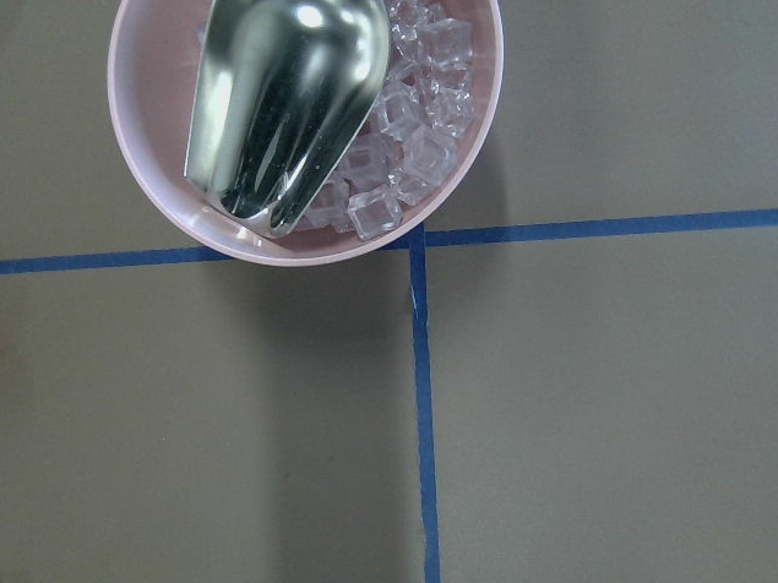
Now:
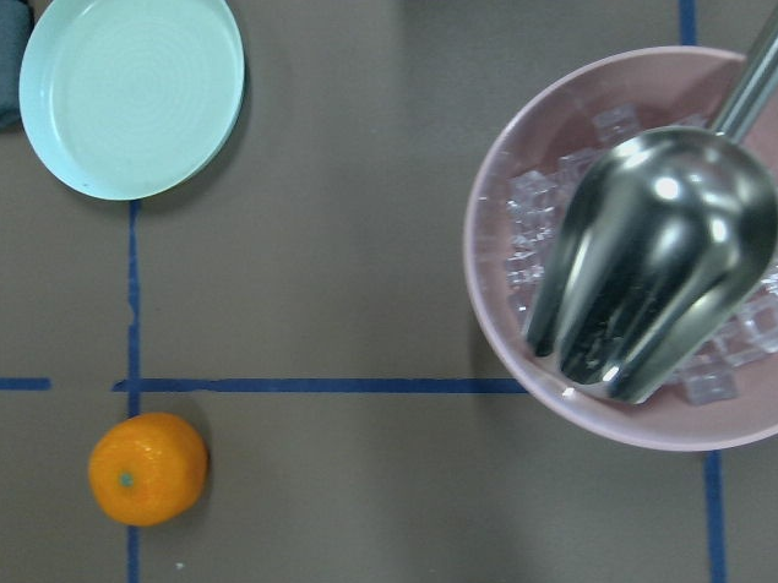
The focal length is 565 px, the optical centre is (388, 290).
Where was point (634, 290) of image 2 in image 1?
[286, 115]
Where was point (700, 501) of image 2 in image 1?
[414, 348]
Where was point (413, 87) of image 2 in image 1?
out of view
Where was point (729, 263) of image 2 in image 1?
[360, 76]
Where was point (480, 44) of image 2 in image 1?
out of view
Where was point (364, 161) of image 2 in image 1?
[92, 30]
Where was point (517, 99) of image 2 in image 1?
out of view
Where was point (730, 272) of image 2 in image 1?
[362, 85]
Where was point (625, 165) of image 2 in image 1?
out of view
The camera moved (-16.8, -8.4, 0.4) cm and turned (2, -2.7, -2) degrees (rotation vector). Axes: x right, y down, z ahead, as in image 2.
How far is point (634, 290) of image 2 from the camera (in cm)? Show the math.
In image 1: (286, 115)
Lens distortion: small
Without the rotation = (286, 115) rotated by (-2, 2.7, 2) degrees = (320, 135)
Disparity in x = 320 - 634 = -314 px
Pixels from centre = 320 - 388 = -68 px
Depth = (focal length * move right - pixels from centre * move ahead) / disparity = (565 * (-16.8) - (-68) * 0.4) / (-314) = (-9492 - (-27.2)) / (-314) = -9464.8 / (-314) = 30.1 cm
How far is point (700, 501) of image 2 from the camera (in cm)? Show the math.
In image 1: (414, 348)
Lens distortion: small
Without the rotation = (414, 348) rotated by (-2, 2.7, 2) degrees = (439, 370)
Disparity in x = 439 - 700 = -261 px
Pixels from centre = 439 - 388 = 51 px
Depth = (focal length * move right - pixels from centre * move ahead) / disparity = (565 * (-16.8) - 51 * 0.4) / (-261) = (-9492 - 20.4) / (-261) = -9512.4 / (-261) = 36.4 cm
